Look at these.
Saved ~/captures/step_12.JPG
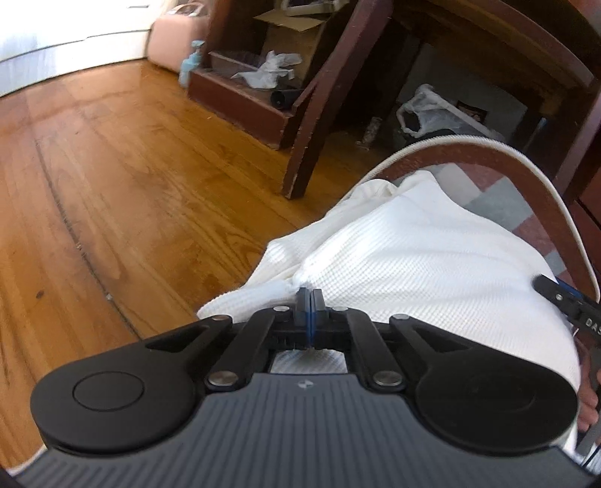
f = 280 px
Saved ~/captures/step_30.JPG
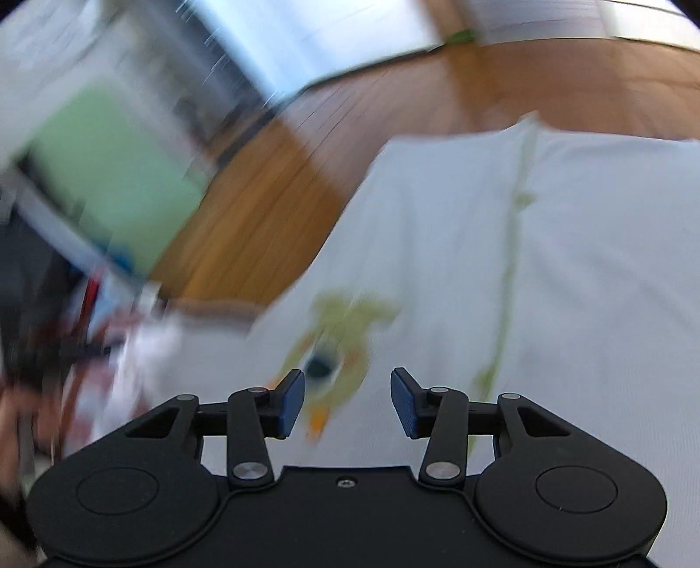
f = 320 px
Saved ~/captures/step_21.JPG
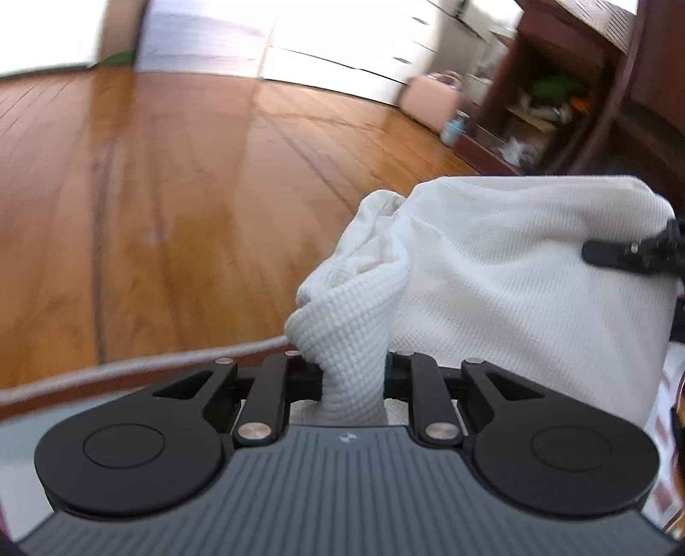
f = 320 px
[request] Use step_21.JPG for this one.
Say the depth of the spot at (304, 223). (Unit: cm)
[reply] around 38.5cm
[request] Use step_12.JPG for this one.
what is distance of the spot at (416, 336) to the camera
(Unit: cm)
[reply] around 8.2cm
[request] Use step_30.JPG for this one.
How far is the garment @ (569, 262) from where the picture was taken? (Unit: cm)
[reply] around 21.7cm
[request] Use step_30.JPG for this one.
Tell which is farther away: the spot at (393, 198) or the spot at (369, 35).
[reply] the spot at (369, 35)
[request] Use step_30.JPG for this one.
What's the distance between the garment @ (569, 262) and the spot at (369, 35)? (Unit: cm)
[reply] around 118.9cm
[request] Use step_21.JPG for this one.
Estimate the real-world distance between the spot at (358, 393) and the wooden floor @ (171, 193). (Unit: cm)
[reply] around 35.0cm
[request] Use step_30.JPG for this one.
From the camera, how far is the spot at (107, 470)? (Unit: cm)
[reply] around 4.7cm
